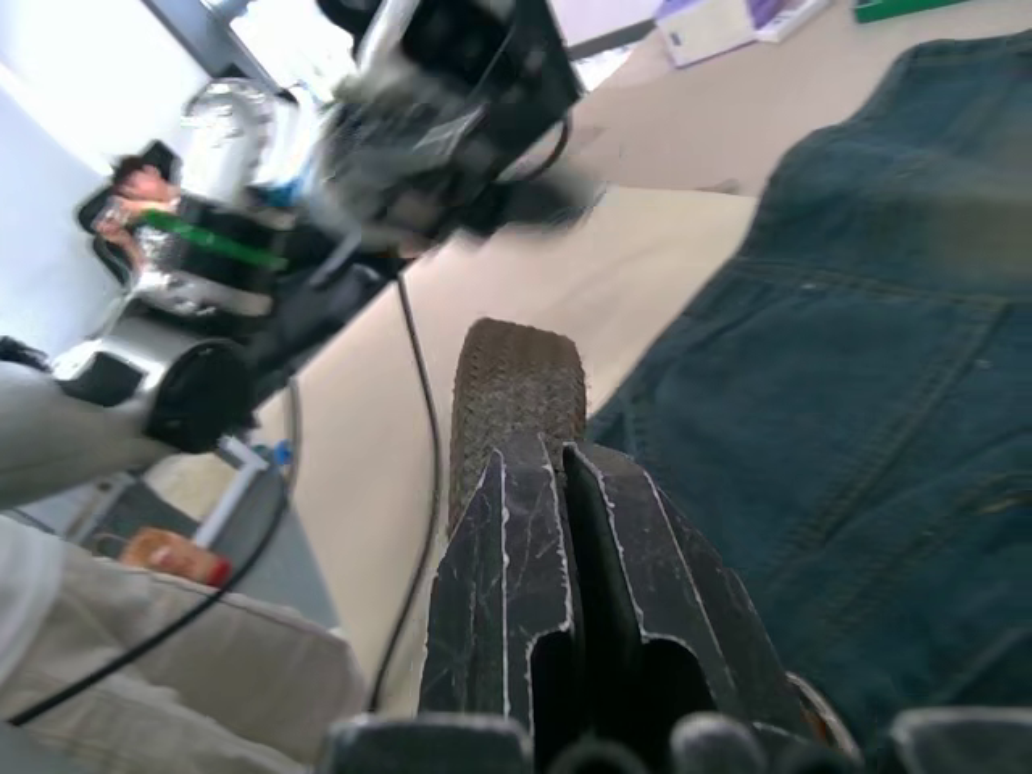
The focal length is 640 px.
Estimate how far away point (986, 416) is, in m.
0.227
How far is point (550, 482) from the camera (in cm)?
7.3
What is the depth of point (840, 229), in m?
0.330
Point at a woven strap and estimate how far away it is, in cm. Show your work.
Position in the image: (516, 379)
Opposite edges: (450, 425), (582, 429)
Size in pixels = √((582 − 450)² + (429 − 425)²) = 132 px
Actual size ≈ 2.6 cm
Depth = focal length × actual size / size in pixels = 640 × 2.6 / 132 = 12.6 cm
